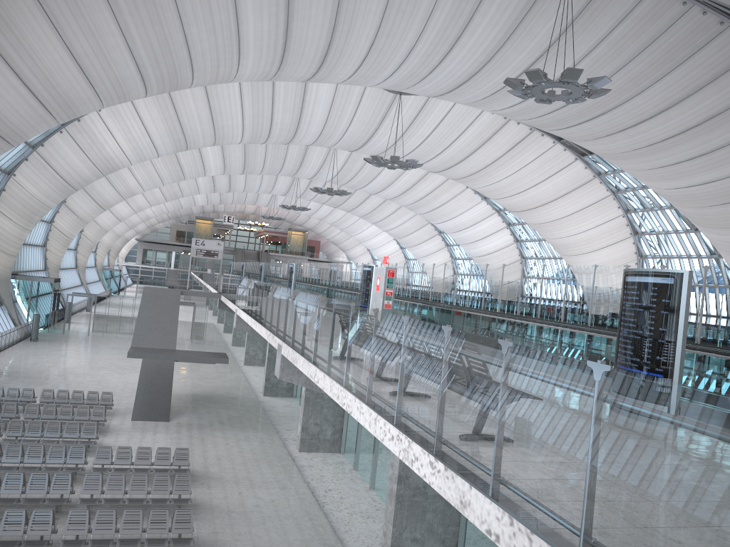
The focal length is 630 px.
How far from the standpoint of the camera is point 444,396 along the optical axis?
5.06m

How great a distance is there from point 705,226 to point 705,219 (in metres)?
1.29

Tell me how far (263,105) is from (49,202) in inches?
637

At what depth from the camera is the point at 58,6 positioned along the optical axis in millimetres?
22199

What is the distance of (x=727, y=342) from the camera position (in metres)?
9.95

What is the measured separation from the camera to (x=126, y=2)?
23037 mm

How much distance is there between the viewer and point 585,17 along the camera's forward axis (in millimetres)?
27156

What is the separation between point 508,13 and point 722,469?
27503mm

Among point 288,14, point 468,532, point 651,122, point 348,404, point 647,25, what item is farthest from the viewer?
point 651,122

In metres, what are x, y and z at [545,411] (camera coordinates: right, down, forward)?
(1.06, 0.81, 3.71)

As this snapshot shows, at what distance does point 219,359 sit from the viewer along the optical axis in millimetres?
23657

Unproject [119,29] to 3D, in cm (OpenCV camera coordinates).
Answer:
(-931, -925, 2395)

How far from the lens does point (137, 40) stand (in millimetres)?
24731

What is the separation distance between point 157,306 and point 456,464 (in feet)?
82.4

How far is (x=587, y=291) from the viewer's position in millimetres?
13469

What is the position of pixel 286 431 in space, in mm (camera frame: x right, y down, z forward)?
(-3187, 6448, 25814)

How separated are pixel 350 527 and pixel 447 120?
3457 centimetres

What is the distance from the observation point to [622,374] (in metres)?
3.11

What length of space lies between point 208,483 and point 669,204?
39895 millimetres

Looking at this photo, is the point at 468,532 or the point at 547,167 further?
the point at 547,167

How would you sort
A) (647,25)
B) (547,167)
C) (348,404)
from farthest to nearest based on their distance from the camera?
(547,167), (647,25), (348,404)

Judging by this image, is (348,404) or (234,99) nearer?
(348,404)

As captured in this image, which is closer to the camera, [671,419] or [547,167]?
[671,419]
